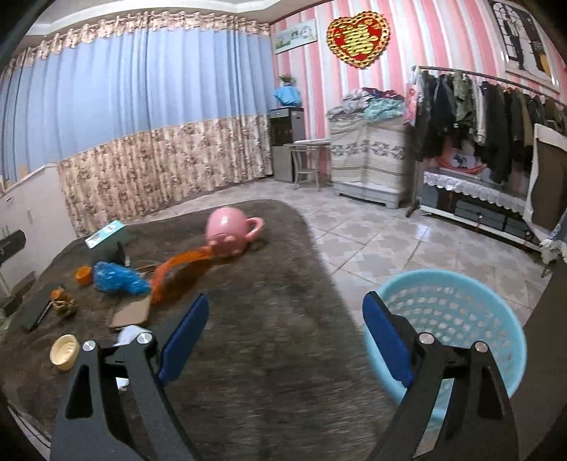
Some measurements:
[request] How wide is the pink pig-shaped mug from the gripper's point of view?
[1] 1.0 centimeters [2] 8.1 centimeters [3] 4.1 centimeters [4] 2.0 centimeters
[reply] 2
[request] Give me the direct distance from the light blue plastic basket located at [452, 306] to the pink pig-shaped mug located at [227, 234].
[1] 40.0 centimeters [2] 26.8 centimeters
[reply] 1
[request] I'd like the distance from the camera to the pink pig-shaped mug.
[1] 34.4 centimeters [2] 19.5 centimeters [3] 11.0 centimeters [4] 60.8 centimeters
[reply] 1
